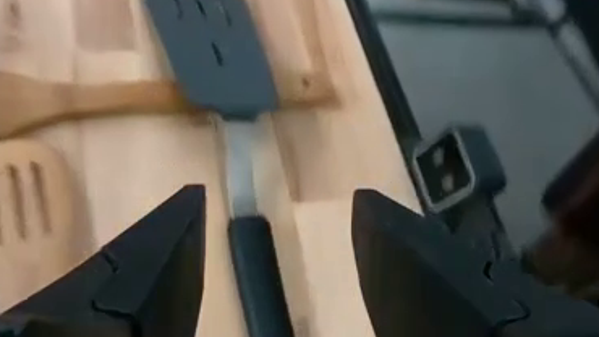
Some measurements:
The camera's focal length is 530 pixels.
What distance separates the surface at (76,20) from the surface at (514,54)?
~166.1 centimetres
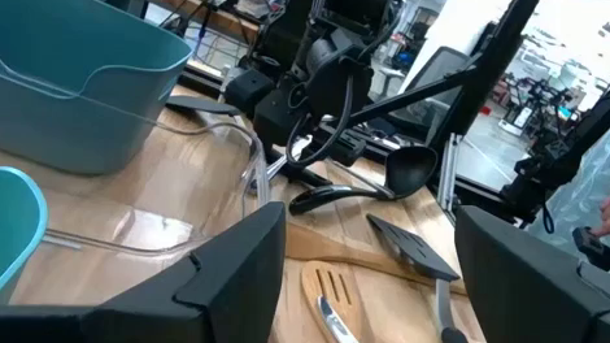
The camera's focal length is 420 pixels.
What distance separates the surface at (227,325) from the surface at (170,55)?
~48.1 centimetres
